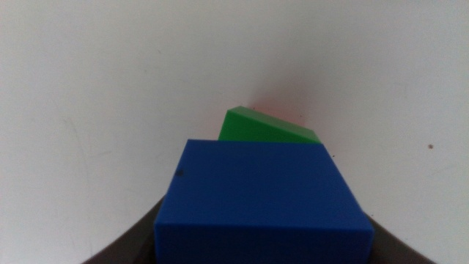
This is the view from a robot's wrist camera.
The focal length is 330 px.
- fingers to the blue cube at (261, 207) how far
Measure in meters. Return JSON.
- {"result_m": 0.027}
